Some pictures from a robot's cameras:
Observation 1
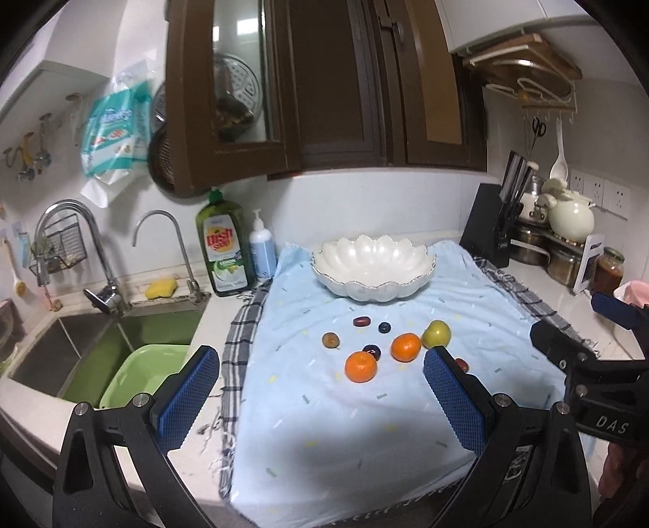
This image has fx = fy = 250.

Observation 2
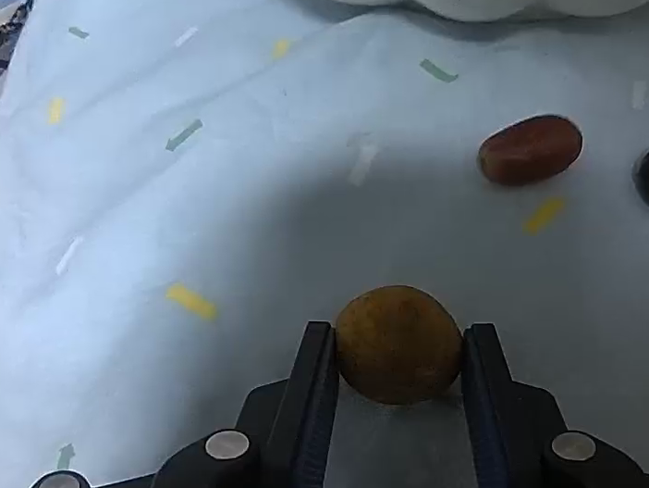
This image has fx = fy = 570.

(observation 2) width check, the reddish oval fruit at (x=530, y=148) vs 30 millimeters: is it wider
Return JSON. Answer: {"value": false}
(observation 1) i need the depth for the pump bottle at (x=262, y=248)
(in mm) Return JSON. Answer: {"value_mm": 589}
